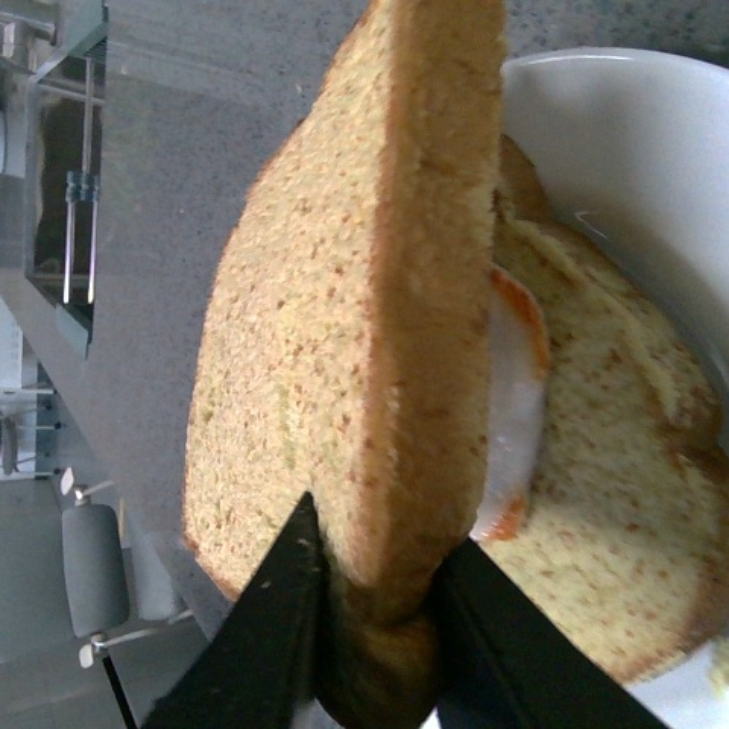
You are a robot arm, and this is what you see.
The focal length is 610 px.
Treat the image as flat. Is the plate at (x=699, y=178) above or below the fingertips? above
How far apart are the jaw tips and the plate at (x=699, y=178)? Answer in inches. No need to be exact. 4 inches
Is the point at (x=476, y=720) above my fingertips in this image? no
